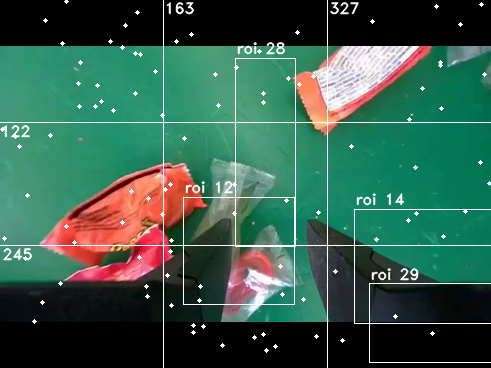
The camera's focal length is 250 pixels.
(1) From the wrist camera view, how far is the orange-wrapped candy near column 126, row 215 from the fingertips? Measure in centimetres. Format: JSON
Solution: {"answer_cm": 7.9}
